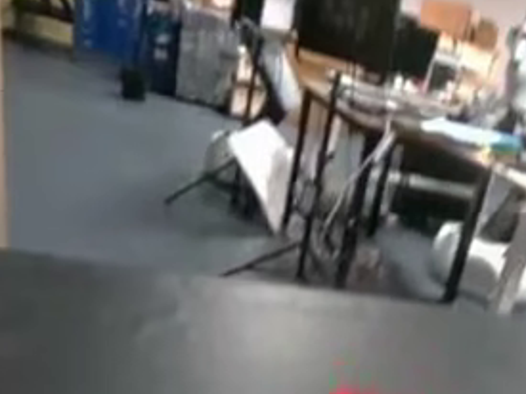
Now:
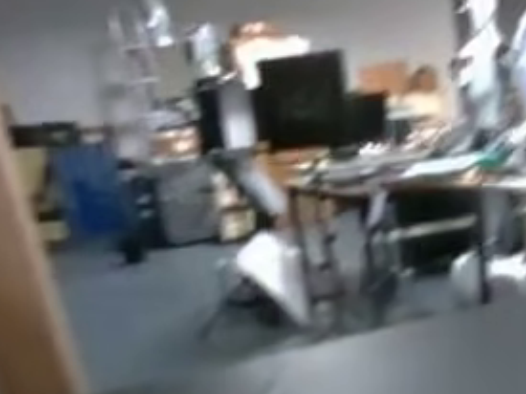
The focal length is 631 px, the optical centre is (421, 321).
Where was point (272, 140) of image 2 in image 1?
[300, 35]
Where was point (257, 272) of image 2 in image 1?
[245, 161]
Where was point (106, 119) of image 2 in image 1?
out of view
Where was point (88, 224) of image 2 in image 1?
[98, 40]
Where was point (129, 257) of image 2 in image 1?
[125, 91]
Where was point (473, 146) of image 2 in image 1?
[501, 123]
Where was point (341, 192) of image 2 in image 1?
[354, 116]
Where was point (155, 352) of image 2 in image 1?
[114, 199]
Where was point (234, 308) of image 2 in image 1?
[212, 186]
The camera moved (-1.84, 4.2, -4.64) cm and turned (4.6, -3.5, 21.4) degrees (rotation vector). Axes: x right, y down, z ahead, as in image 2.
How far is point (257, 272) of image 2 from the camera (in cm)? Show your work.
Same point in image 1: (245, 161)
Lens distortion: small
Corrected for the turn = (245, 161) rotated by (-4.6, 3.5, -21.4) degrees = (252, 281)
Parallax in y = 281 - 272 = 9 px, too small to triangulate
Depth by eye ≈ 314.3 cm
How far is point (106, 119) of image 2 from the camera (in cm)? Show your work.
Same point in image 1: out of view, so can't triangulate
Depth by eye ≈ 638.6 cm
